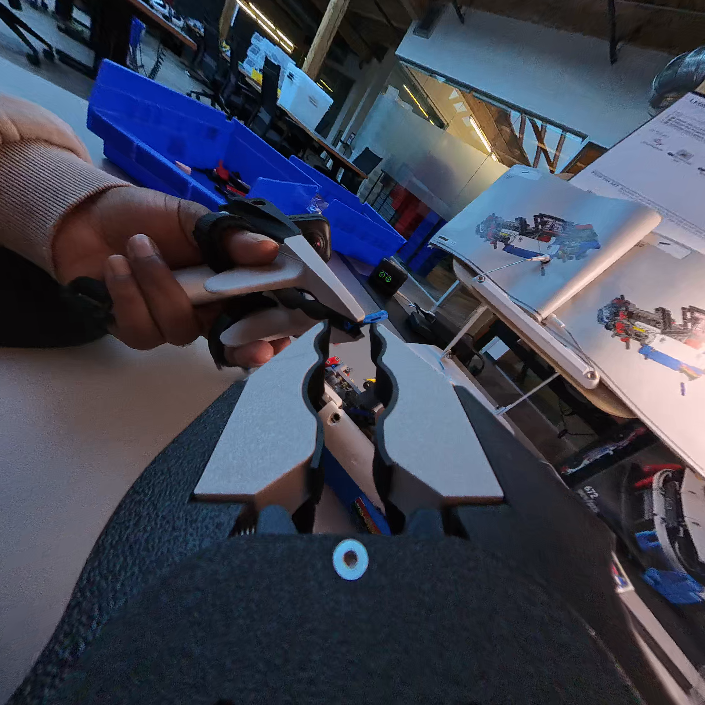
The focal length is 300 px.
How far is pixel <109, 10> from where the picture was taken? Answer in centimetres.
Roughly 190.2 cm
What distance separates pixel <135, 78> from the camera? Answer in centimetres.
Roughly 37.2 cm
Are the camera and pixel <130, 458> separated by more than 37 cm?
No
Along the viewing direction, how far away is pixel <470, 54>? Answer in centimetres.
Roughly 403.8 cm
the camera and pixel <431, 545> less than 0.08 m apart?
Yes
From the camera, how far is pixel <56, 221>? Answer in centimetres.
Roughly 15.9 cm
